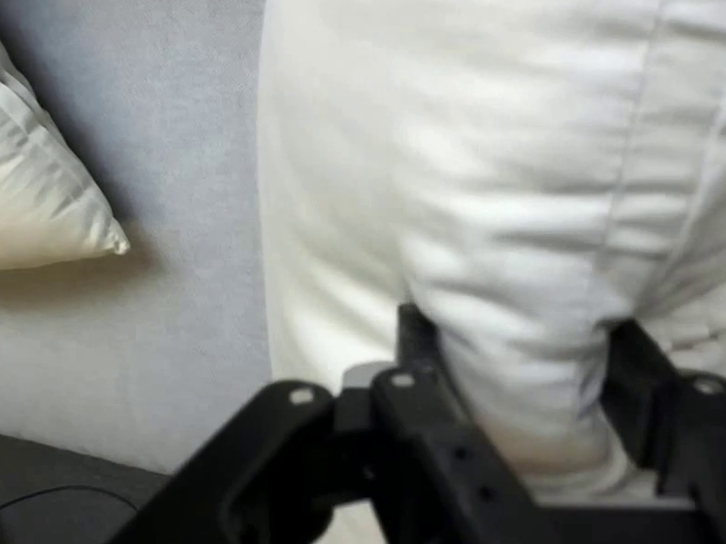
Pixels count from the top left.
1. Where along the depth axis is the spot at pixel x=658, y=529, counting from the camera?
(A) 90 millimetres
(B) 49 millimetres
(A)
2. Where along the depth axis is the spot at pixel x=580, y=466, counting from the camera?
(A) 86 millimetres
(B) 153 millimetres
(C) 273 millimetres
(B)
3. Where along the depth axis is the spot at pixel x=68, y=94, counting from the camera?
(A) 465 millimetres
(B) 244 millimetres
(A)
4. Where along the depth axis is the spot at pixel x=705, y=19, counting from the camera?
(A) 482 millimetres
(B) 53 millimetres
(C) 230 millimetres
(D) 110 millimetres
(D)
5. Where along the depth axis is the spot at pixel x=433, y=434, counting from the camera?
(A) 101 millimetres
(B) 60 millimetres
(A)
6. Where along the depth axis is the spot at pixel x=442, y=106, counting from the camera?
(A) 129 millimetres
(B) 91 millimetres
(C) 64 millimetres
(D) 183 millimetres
(A)
